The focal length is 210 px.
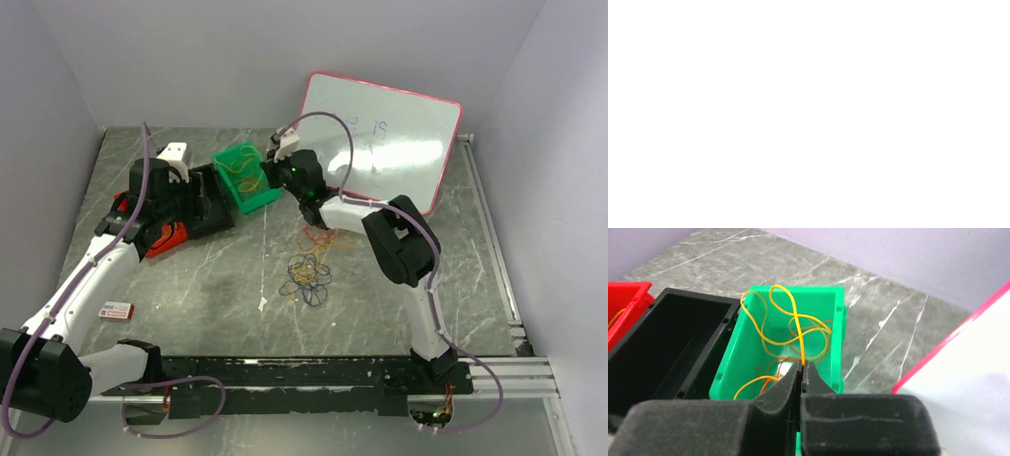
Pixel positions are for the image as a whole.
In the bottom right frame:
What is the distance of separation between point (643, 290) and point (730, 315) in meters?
0.15

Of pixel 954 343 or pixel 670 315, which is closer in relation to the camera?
pixel 954 343

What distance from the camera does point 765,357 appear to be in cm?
28.3

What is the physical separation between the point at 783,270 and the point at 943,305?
0.915ft

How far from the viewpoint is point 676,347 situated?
0.983ft

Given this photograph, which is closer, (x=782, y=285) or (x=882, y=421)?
(x=882, y=421)

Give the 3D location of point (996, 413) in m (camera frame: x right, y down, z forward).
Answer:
(0.157, 0.062, 0.173)

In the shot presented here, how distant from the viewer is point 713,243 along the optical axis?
18.35 inches

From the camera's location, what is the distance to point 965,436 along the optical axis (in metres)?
0.18

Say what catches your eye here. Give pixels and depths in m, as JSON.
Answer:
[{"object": "green bin", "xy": [736, 347], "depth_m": 0.217}]

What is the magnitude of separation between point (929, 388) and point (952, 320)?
147 millimetres

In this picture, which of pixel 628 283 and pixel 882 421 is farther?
pixel 628 283

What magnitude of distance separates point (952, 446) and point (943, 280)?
0.23 m

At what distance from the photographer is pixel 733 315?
240 mm

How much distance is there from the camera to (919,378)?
0.22 metres

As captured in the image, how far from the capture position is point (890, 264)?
0.34 metres

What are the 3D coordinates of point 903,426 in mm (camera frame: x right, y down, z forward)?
(14, 13, 31)

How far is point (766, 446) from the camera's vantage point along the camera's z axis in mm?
46
